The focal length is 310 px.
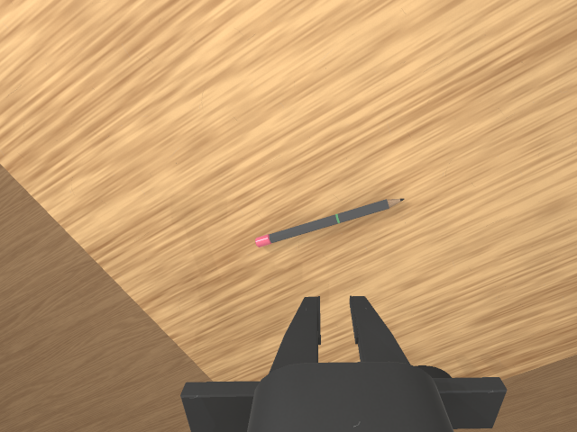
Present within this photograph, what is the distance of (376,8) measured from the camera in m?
0.223

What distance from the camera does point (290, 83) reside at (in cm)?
25.1

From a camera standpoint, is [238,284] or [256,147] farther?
[238,284]

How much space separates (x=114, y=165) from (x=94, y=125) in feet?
0.117

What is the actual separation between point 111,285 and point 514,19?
1.318 meters

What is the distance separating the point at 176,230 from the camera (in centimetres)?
31.8

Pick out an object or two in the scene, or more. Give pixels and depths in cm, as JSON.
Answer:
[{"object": "pencil", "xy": [326, 221], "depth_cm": 28.4}]

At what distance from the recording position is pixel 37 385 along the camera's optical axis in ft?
4.753

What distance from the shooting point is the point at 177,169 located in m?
0.292

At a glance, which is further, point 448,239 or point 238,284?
point 238,284

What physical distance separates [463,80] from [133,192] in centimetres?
30.3

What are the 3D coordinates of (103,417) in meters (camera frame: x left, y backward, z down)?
(0.821, -1.495, 0.905)

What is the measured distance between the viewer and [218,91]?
261 mm

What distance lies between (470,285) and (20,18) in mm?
451

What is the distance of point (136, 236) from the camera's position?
12.81 inches

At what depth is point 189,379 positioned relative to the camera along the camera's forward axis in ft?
4.402

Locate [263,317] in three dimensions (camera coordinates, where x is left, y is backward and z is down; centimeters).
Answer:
(2.6, -34.8, 11.2)

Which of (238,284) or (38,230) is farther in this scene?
(38,230)
